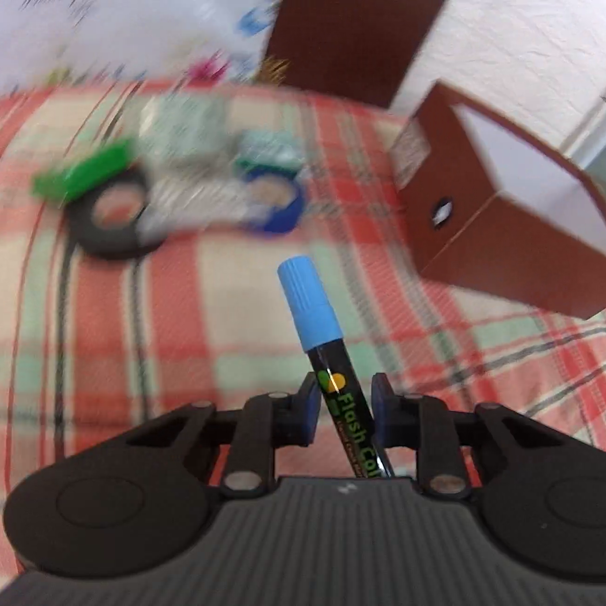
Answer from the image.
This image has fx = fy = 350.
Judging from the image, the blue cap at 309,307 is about 3.5 cm long.
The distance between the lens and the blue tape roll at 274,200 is 23.2 cm.
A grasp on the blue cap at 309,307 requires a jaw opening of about 1.5 cm.
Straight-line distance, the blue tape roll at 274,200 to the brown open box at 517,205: 16.2 cm.
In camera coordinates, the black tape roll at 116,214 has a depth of 17.5 cm.
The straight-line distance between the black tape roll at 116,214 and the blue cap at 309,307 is 14.6 cm.
